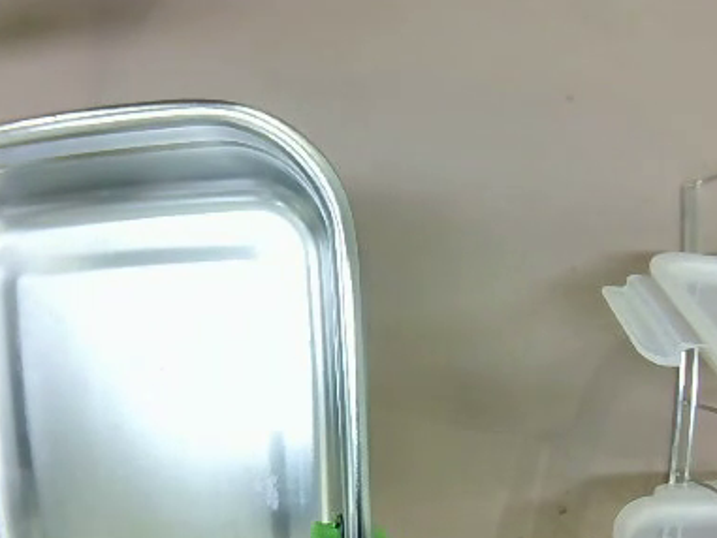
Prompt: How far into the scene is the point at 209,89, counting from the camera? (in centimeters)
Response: around 33.9 cm

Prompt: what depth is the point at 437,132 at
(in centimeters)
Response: around 33.3 cm

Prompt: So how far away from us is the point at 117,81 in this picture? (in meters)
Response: around 0.343 m

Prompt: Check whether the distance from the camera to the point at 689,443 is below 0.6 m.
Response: yes

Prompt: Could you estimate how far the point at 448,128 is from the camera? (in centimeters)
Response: around 33.3 cm

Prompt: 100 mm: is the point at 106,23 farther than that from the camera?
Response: yes

